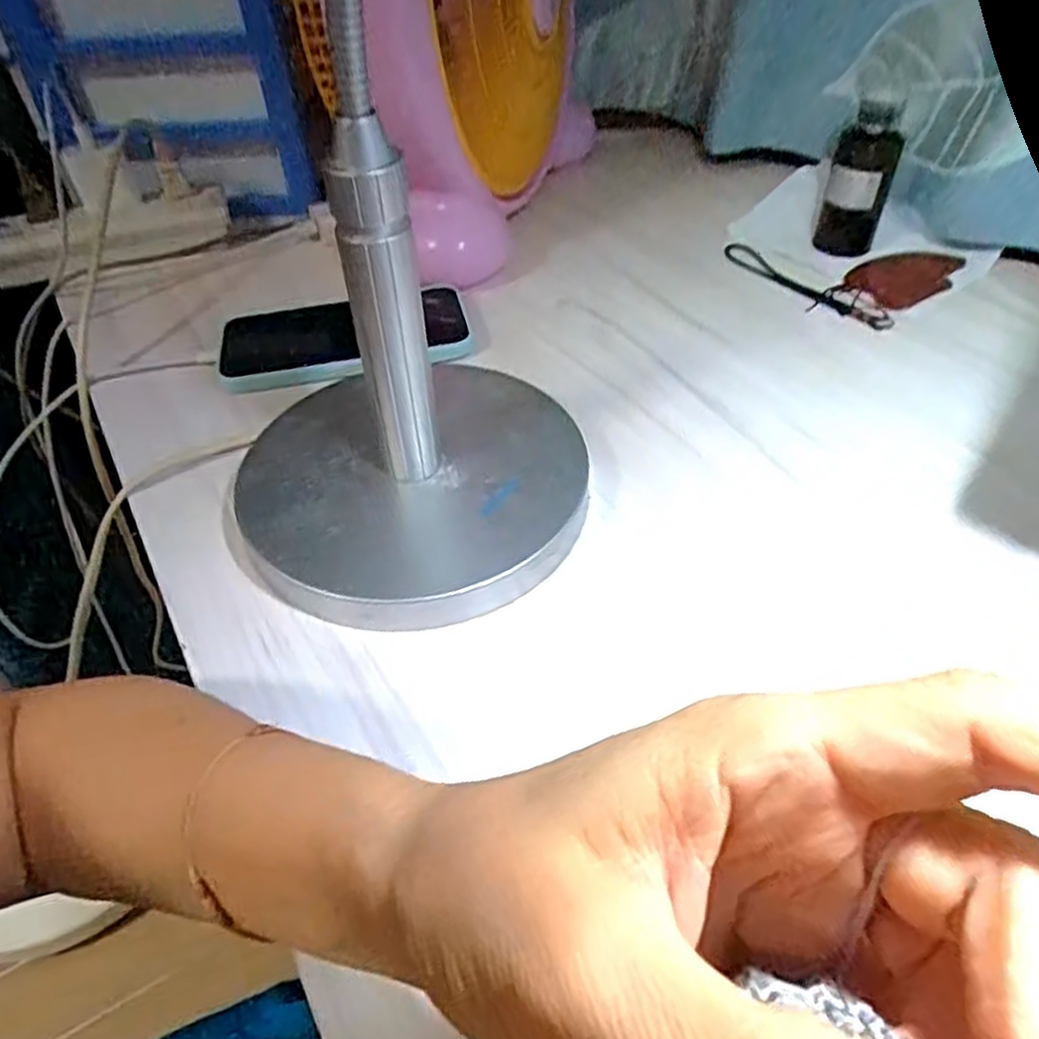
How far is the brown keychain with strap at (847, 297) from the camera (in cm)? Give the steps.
Endpoints: (723, 252), (964, 264)
Physical size ≈ 18.1 cm
Size in the image = sqrt((964 - 723)^2 + (264 - 252)^2) = 241 px
Focal length ≈ 740 px
Depth = focal length * physical size / size in the image = 740 * 18.1 / 241 = 55.6 cm
